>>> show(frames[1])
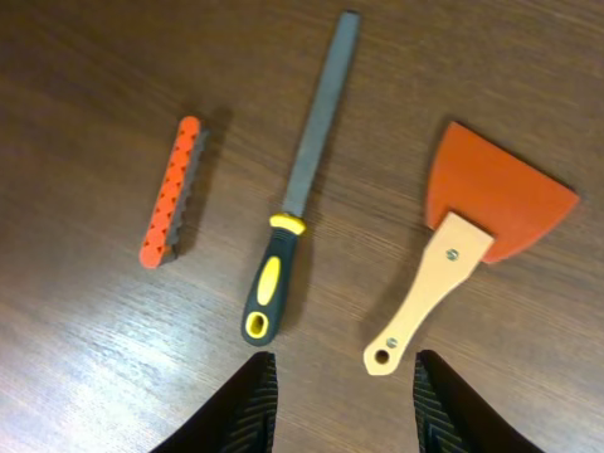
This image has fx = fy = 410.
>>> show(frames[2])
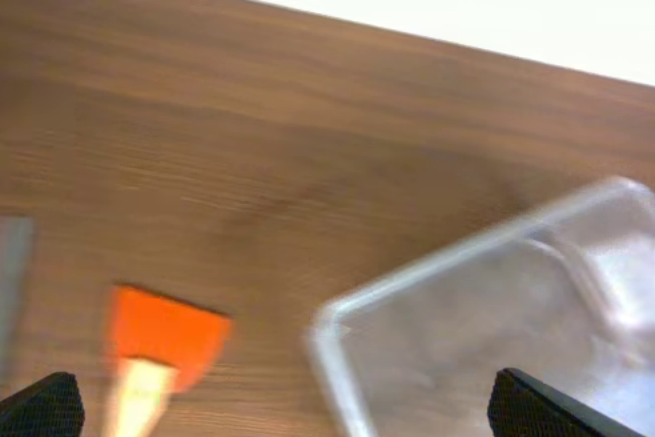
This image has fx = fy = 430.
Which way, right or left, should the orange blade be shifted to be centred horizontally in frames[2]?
right
